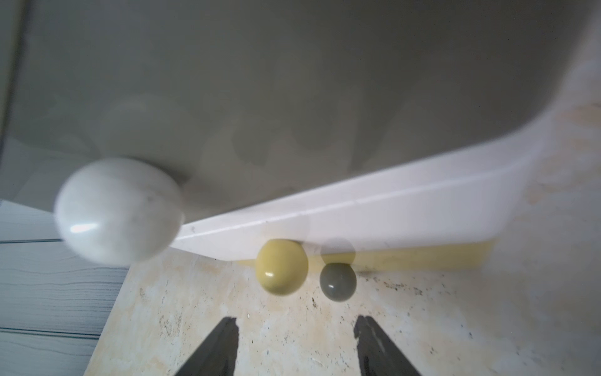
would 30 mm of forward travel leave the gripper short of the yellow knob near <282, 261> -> nope
